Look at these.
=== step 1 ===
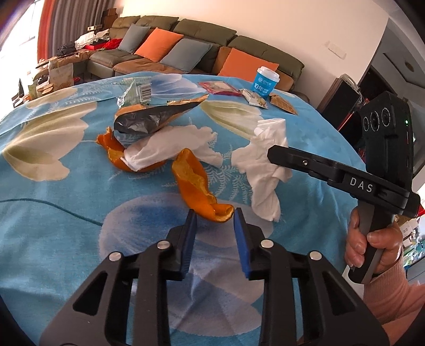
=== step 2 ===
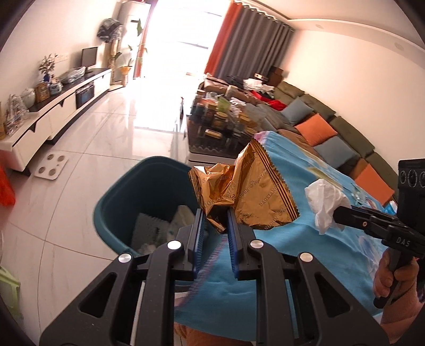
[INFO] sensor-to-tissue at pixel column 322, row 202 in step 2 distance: 147 mm
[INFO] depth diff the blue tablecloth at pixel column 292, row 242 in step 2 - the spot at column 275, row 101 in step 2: -2183 mm
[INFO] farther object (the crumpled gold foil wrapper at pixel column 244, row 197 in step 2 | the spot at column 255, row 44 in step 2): the spot at column 255, row 44 in step 2
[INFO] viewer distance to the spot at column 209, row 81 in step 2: 2231 mm
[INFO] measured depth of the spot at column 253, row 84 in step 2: 2622 mm
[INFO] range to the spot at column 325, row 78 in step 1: 1159 mm
